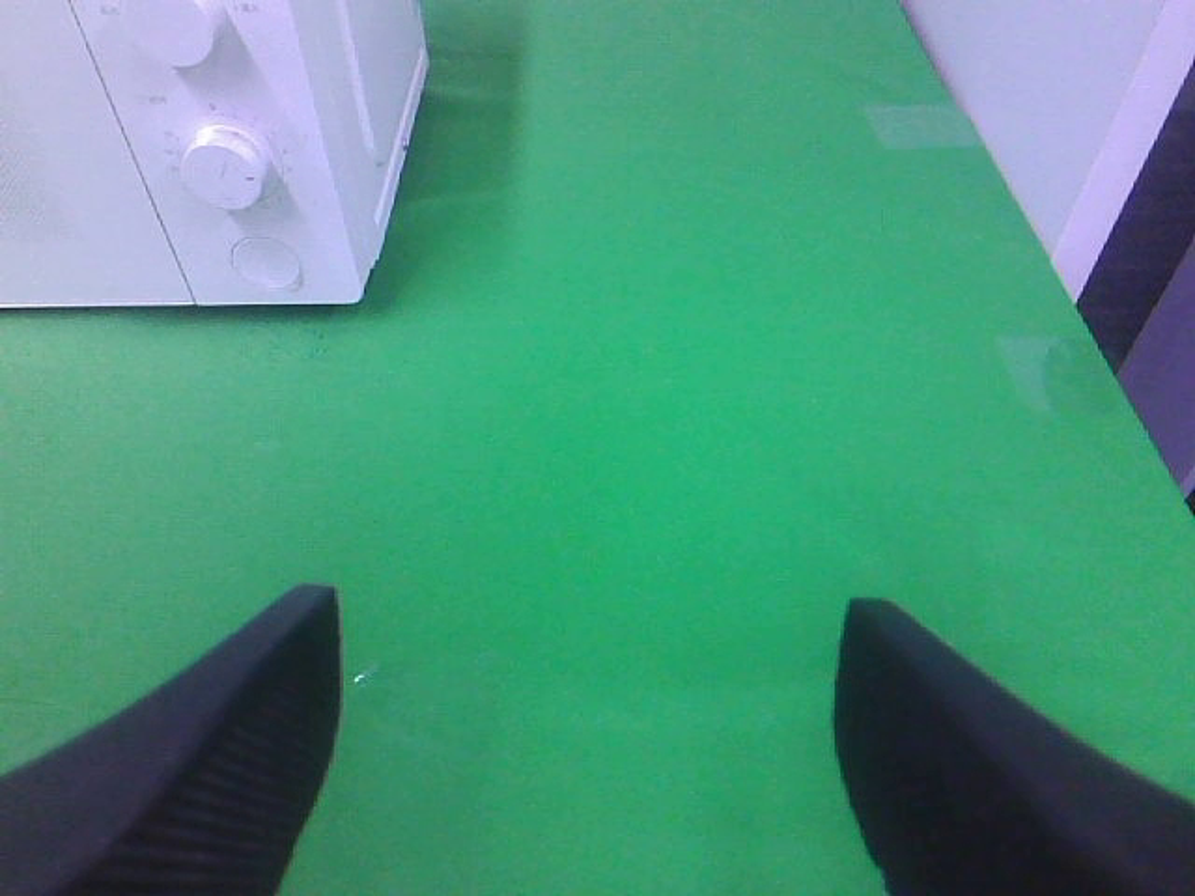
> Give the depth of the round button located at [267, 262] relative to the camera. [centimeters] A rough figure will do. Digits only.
49
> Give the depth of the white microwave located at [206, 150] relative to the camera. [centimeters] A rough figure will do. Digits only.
43
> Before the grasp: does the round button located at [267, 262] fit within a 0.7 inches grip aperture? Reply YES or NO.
NO
